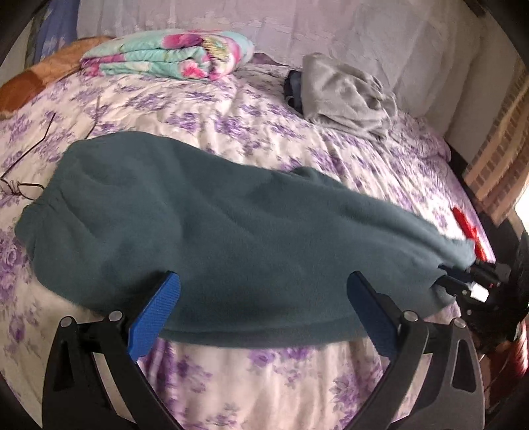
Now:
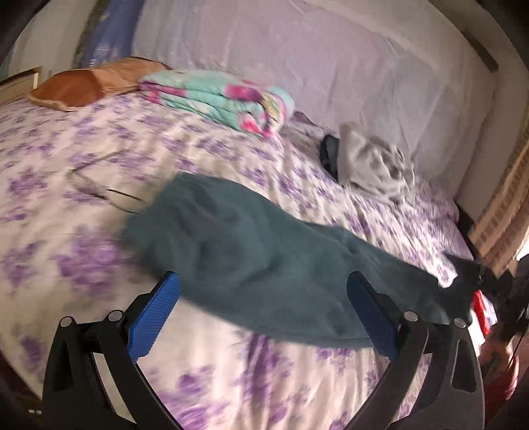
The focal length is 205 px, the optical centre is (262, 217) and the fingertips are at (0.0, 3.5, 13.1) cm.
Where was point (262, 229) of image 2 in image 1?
[170, 184]
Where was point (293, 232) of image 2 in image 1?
[224, 181]
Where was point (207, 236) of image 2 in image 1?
[97, 210]
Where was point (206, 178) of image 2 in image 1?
[100, 138]
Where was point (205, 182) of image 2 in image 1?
[95, 144]
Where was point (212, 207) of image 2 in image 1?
[101, 172]
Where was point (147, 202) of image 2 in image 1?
[44, 185]
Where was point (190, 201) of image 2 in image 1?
[77, 172]
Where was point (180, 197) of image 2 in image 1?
[66, 171]
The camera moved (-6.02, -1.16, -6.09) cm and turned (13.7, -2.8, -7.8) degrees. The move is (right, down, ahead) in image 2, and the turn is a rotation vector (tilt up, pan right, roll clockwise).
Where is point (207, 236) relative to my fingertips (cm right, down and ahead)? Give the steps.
In image 1: (97, 210)
Lens distortion: too large to triangulate
Estimated depth: about 15.7 cm
Right of the camera: about -4.4 cm
Down from the camera: about 1.5 cm
From the fingertips = (right, down, depth) - fingertips = (-4.4, 1.5, 15.7) - (0.0, 3.5, 13.1) = (-4.4, -2.0, 2.6) cm
Would the fingertips close on that exact spot? no
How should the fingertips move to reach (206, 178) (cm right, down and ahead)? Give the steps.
In image 1: (100, 138)
Lens distortion: too large to triangulate
Estimated depth: about 19.4 cm
Right of the camera: about -5.5 cm
Down from the camera: about -3.8 cm
From the fingertips = (right, down, depth) - fingertips = (-5.5, -3.8, 19.4) - (0.0, 3.5, 13.1) = (-5.5, -7.3, 6.3) cm
Would the fingertips close on that exact spot? no
